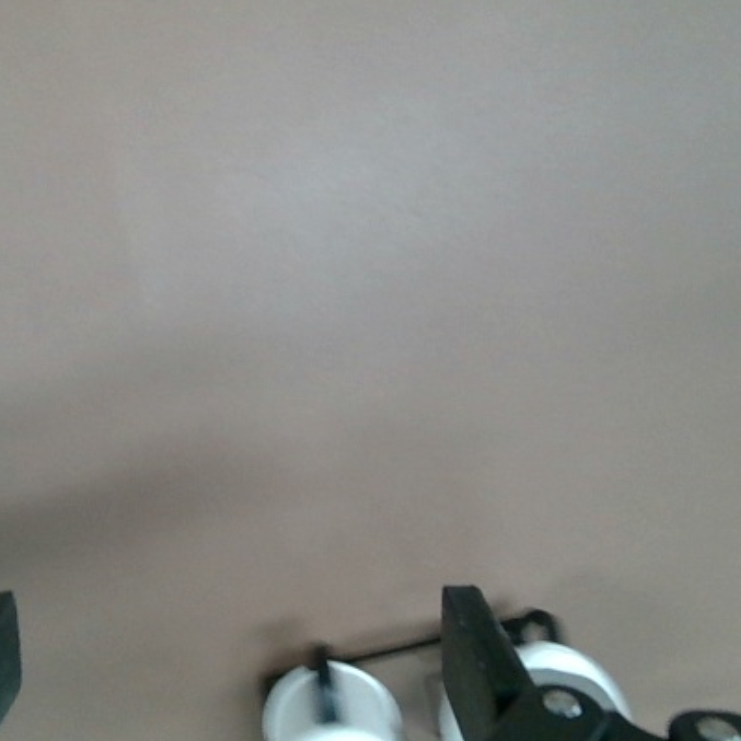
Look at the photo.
### Along the gripper's own up/down axis, how far is the mugs at (331, 736) from the gripper's pointing line?
Down: 8.8 inches.

### Compared with the jaws, is the mugs at (331, 736) on the left or the right?
Right.

### How far is the mugs at (331, 736) from where the picture was taken?
About 17.8 inches.

